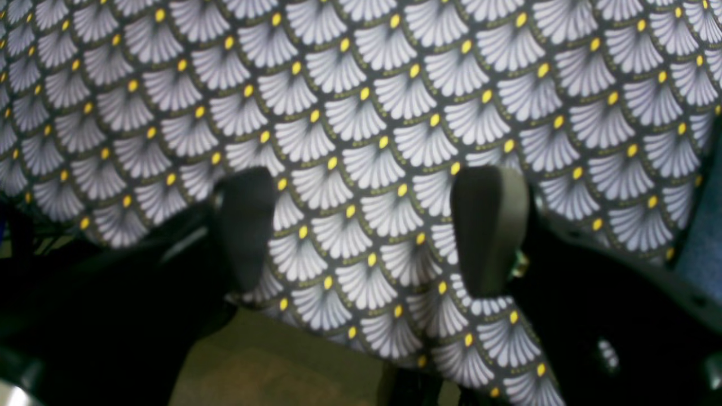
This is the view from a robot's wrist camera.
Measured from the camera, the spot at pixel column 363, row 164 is 6.3 in away.
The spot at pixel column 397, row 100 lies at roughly 6.3 in from the camera.
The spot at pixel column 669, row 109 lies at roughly 5.9 in from the camera.
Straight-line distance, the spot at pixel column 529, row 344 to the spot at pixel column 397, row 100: 5.7 in.
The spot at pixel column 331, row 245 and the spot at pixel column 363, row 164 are 1.8 in apart.
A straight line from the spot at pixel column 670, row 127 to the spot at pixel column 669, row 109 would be 0.3 in long.
